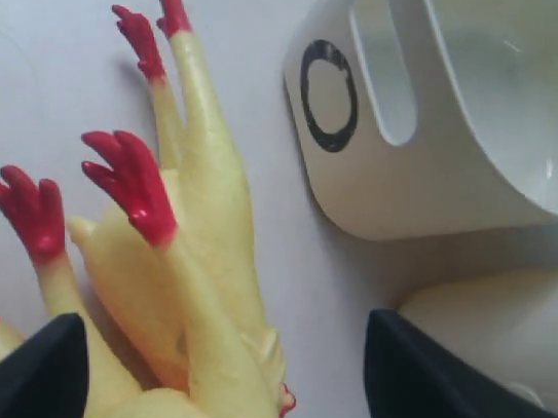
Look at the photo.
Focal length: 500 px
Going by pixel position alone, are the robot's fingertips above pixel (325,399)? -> yes
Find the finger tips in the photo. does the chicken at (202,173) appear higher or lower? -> higher
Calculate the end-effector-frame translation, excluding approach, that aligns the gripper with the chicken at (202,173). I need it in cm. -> left by 0.9, then up by 1.2
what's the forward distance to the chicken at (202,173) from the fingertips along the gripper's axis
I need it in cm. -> 10.9
